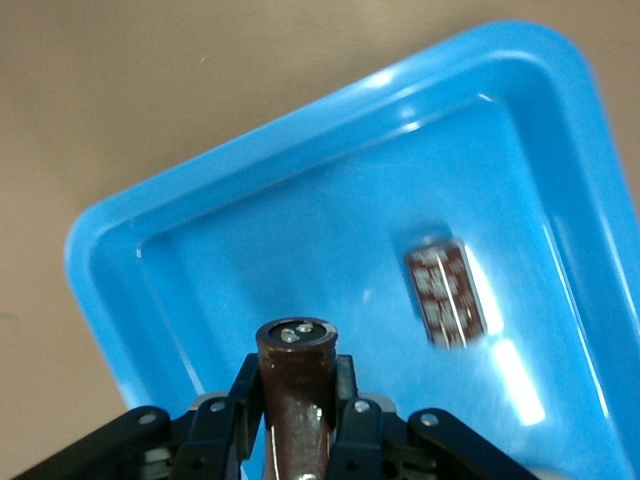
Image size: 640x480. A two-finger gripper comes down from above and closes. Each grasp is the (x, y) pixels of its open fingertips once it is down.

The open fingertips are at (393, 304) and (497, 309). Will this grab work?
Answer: Yes

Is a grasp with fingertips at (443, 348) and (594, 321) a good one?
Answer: No

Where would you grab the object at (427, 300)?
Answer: [[393, 299], [491, 274]]

